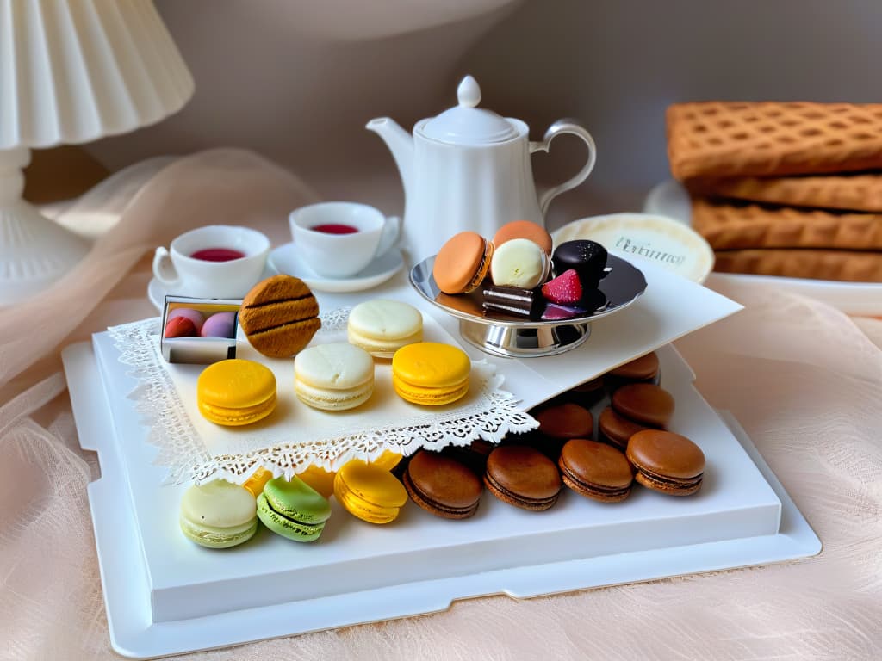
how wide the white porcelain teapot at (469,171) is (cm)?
14.5 cm
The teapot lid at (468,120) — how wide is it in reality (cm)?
6.5 cm
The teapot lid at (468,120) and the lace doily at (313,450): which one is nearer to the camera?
the lace doily
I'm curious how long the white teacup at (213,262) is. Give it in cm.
8.6 cm
